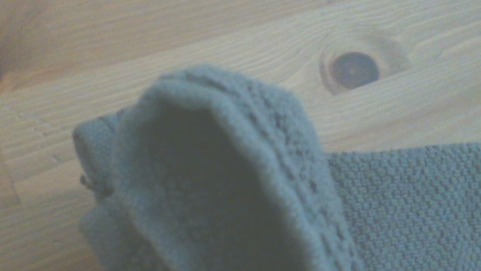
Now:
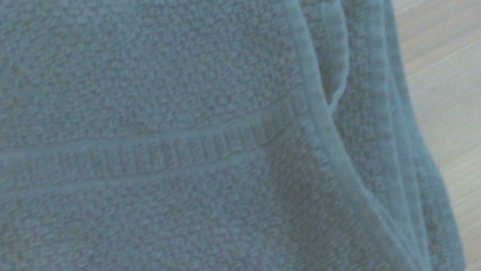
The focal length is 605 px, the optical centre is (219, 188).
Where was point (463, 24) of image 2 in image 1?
out of view
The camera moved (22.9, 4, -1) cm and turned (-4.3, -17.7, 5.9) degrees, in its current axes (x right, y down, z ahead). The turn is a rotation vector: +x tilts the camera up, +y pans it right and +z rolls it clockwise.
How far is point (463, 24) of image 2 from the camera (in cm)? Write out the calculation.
In image 1: out of view, so can't triangulate
Depth ≈ 30.3 cm
